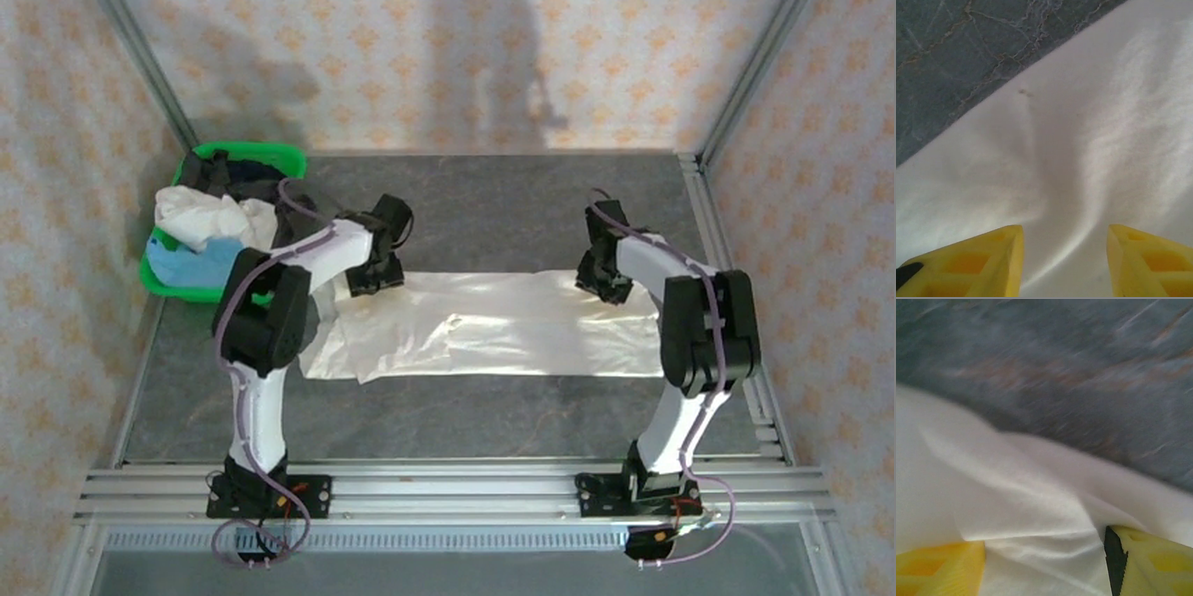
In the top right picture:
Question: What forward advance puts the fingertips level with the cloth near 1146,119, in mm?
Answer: Close to 30 millimeters.

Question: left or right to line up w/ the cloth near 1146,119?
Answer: For the cloth near 1146,119, it's right.

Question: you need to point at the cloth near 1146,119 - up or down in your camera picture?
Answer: It has to go up to point at the cloth near 1146,119.

